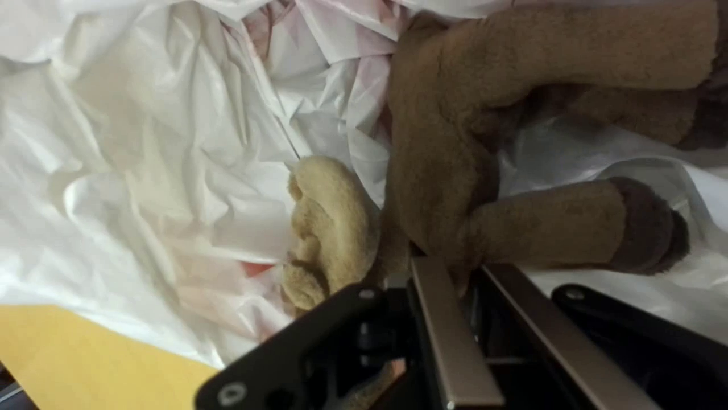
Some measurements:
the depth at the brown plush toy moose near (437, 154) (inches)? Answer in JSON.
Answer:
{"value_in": 5.7}
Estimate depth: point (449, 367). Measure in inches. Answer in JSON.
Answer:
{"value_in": 3.2}
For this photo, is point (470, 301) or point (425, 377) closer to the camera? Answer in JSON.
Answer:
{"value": "point (425, 377)"}
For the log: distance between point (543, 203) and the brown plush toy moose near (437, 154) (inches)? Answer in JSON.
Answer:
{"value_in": 1.5}
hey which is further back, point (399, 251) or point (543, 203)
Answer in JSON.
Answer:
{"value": "point (399, 251)"}
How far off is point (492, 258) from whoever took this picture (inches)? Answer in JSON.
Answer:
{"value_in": 5.6}
